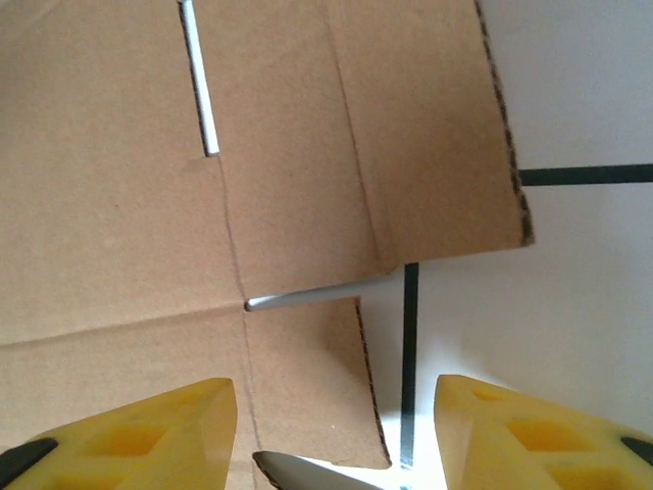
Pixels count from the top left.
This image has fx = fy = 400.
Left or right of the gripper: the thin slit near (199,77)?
Left.

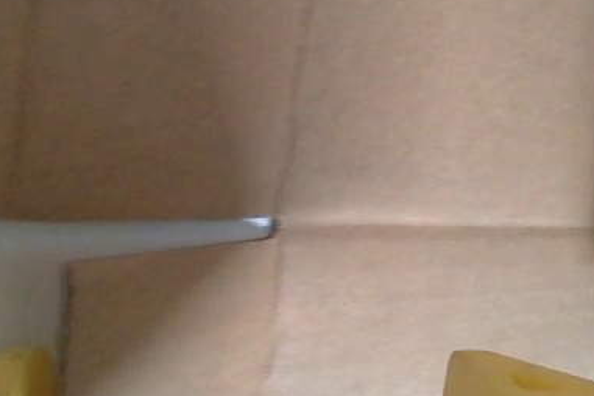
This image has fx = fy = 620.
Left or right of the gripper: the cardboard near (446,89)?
Right.

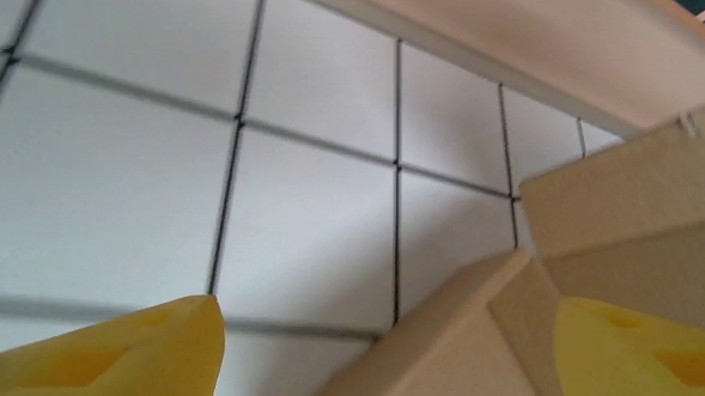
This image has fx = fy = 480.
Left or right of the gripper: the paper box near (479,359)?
Right.

